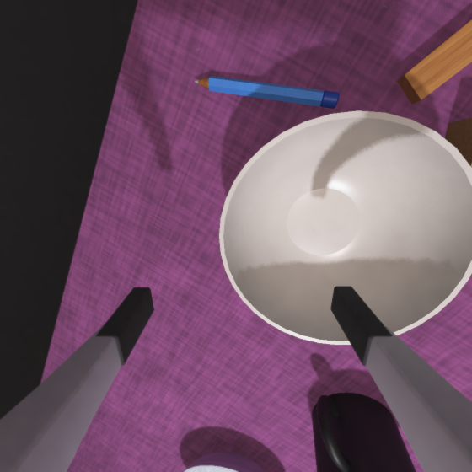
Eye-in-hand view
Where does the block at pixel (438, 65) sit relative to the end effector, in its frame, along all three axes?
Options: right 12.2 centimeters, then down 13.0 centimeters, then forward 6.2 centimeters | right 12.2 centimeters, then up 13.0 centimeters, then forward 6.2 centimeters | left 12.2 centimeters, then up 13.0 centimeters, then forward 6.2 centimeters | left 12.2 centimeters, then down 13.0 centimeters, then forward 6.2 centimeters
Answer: right 12.2 centimeters, then up 13.0 centimeters, then forward 6.2 centimeters
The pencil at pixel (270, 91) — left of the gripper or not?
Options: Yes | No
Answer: No
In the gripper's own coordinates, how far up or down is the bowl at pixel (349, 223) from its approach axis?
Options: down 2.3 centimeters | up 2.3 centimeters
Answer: up 2.3 centimeters
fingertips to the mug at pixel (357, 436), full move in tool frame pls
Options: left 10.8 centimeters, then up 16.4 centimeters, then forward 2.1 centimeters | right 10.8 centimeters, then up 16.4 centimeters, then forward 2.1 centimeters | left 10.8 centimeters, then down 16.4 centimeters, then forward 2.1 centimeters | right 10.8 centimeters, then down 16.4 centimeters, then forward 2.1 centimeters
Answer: right 10.8 centimeters, then down 16.4 centimeters, then forward 2.1 centimeters
